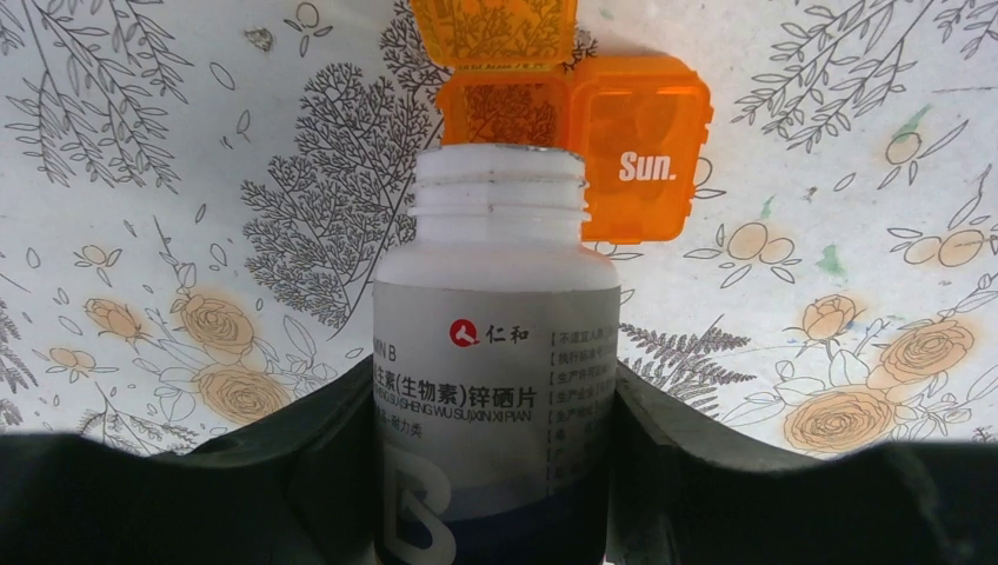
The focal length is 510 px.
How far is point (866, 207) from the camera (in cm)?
14.1
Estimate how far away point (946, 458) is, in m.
0.034
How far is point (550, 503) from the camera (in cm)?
9.0
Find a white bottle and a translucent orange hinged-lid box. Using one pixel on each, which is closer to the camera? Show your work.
White bottle: pixel (497, 297), depth ≈ 8.3 cm
Translucent orange hinged-lid box: pixel (621, 111), depth ≈ 10.6 cm
Compare the depths: 8.3 < 10.6
Closer to the camera: white bottle
